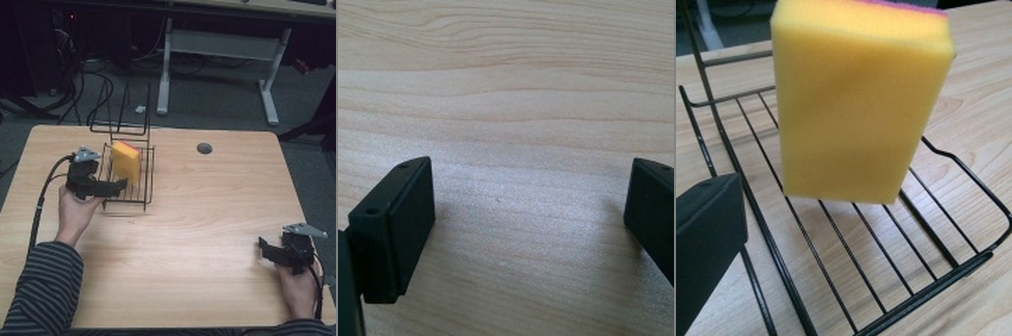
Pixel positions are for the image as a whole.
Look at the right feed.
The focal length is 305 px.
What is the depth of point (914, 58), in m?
0.116
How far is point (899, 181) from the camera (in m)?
0.172
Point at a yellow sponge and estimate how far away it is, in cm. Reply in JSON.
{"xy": [858, 101], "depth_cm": 13.0}
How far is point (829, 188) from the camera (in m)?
0.176
